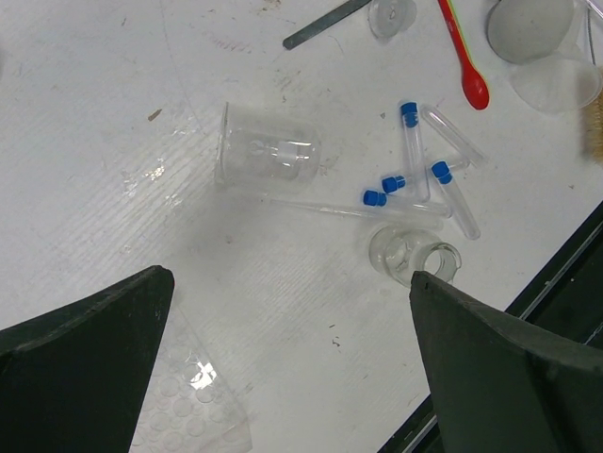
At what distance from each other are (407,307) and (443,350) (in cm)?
26.8

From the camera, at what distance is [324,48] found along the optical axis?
0.333 metres

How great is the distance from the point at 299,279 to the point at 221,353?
0.289 feet

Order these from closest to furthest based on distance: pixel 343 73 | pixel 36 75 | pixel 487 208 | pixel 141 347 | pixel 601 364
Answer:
1. pixel 601 364
2. pixel 141 347
3. pixel 36 75
4. pixel 343 73
5. pixel 487 208

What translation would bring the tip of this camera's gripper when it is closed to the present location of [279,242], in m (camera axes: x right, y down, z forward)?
(-0.014, -0.006, 0.189)

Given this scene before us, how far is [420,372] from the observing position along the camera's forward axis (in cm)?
38.0

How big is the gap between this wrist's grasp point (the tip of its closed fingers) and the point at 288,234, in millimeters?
191

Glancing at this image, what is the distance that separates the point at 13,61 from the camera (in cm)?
28.4

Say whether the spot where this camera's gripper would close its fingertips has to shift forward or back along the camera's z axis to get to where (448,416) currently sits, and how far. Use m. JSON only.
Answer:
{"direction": "back", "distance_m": 0.040}

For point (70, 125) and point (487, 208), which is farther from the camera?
point (487, 208)

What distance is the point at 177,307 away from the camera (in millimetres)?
324

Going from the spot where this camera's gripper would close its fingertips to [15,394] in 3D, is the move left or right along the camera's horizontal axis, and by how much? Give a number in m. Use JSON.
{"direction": "left", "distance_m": 0.045}

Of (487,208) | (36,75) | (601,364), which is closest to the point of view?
(601,364)

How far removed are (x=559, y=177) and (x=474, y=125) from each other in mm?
108

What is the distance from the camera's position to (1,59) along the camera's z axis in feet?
0.928

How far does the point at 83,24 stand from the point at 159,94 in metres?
0.070

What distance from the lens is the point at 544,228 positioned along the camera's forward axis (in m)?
0.397

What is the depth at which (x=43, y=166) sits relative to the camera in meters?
0.294

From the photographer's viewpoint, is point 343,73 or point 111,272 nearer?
point 111,272

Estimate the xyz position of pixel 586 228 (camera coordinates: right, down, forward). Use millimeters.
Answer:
(292, 2, 412)

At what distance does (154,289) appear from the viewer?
0.438ft

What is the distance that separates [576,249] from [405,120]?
9.17 inches

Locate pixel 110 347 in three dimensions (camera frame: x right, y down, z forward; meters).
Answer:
(-0.049, 0.031, 0.104)

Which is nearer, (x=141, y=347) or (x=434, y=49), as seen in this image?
(x=141, y=347)

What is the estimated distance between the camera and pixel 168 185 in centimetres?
31.5

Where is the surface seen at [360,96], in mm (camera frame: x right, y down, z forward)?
(50, -109, 344)

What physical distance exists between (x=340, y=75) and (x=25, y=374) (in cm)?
31.7
